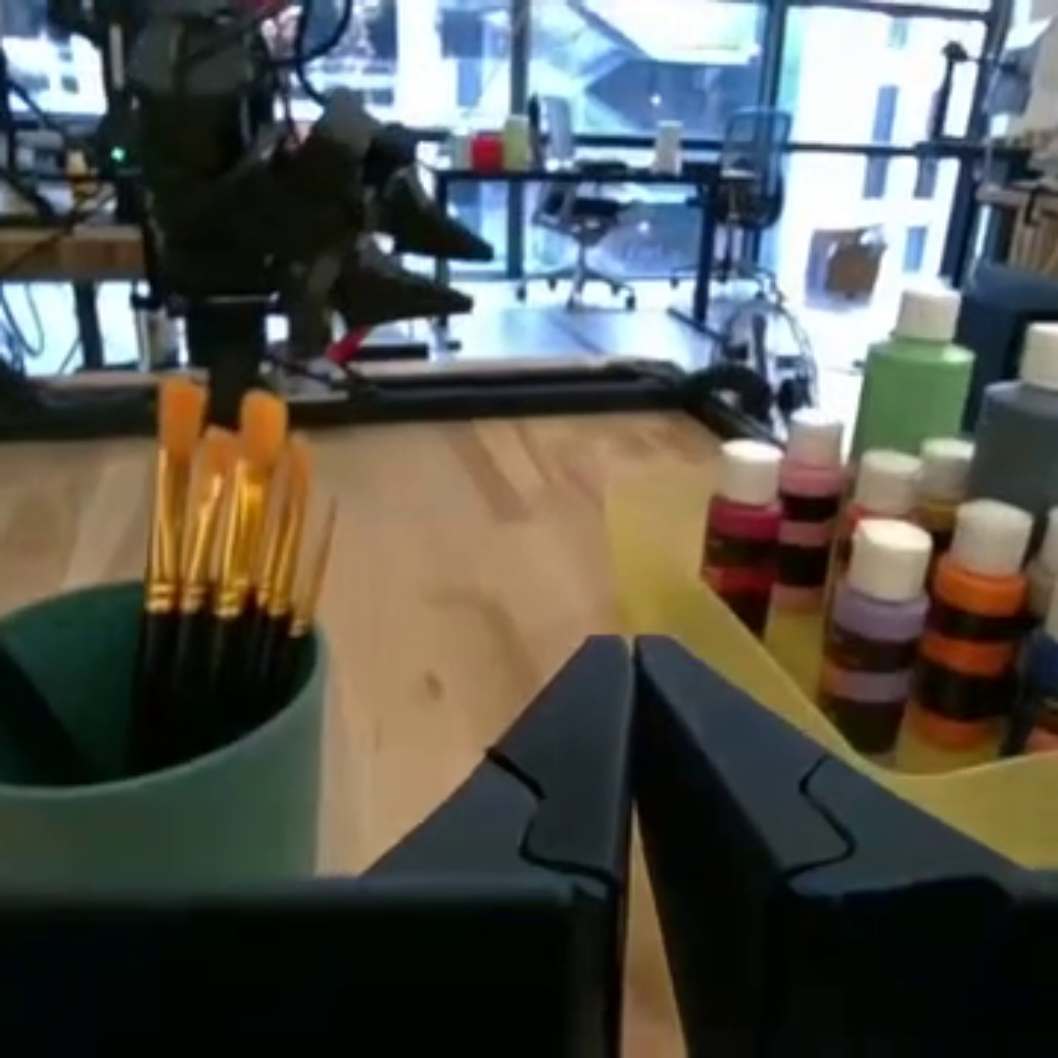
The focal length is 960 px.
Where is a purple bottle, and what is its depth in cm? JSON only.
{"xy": [880, 603], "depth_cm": 37.7}
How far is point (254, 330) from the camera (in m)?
0.698
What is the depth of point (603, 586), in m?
0.518
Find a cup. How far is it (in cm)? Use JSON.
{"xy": [201, 824], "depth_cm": 18.5}
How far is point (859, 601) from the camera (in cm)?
38.1
